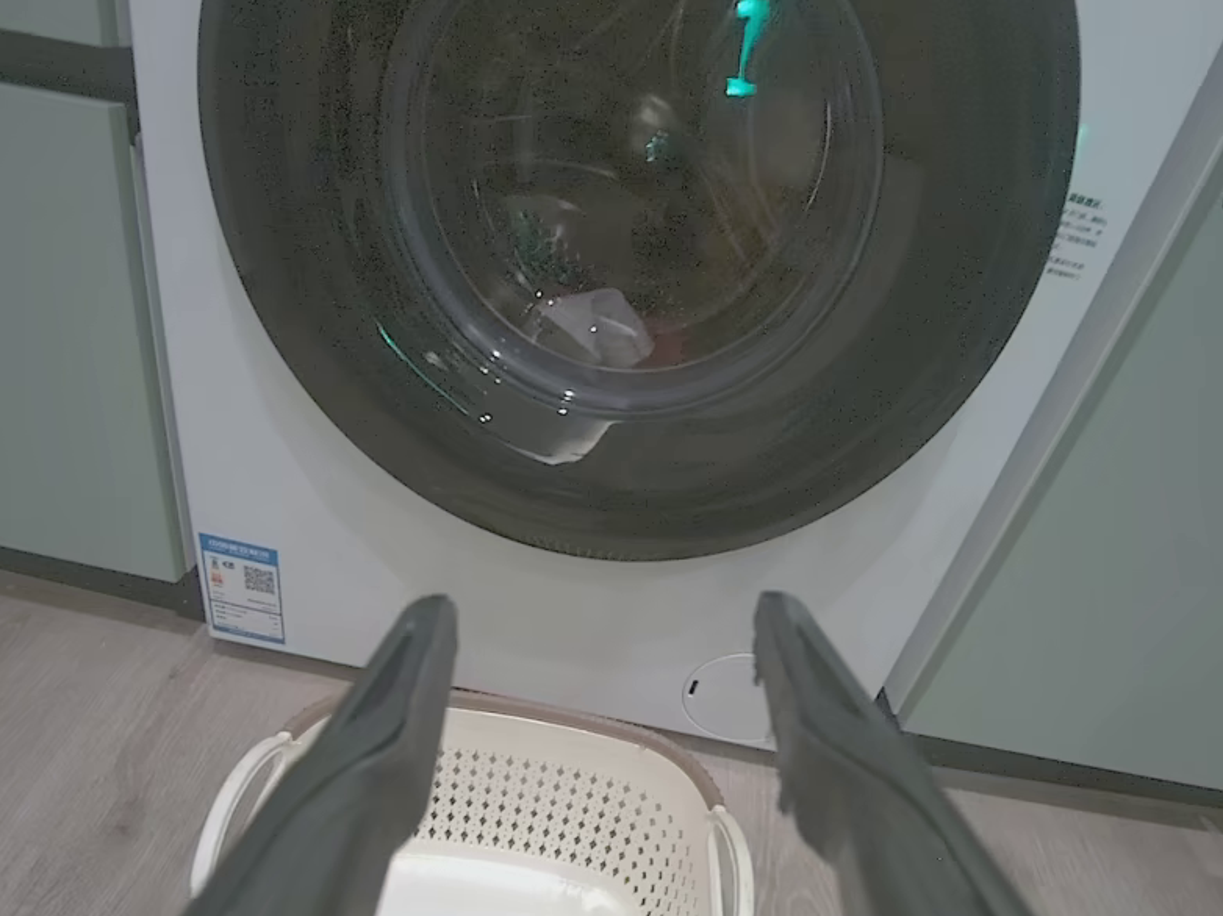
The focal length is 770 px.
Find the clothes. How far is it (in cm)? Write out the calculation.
Position in the image: (598, 324)
Opposite edges: (571, 294), (644, 358)
Apparent size = sqrt((644 - 571)**2 + (358 - 294)**2) = 97 px
Physical size ~ 6.7 cm
Distance from the camera = focal length * physical size / apparent size = 770 * 6.7 / 97 = 53.2 cm
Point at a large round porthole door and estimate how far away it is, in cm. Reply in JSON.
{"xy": [632, 250], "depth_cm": 50.9}
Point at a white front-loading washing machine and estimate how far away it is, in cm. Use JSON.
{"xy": [321, 551], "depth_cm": 63.5}
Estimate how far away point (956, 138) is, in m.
0.408
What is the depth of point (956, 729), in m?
0.699
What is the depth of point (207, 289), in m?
0.515
